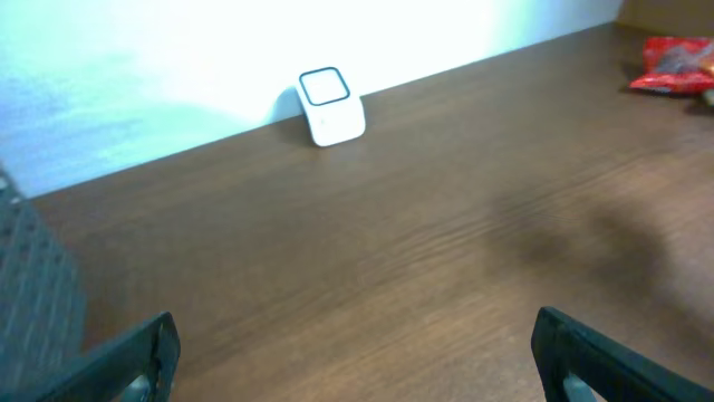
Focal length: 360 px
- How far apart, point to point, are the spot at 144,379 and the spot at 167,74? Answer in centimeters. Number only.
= 61.0
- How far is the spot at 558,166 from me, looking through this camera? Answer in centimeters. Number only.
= 51.6
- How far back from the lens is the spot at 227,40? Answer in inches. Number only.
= 23.1
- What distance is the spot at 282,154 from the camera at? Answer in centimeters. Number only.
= 60.4
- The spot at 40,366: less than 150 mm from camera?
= No.
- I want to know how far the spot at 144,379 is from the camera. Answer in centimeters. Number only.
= 8.4
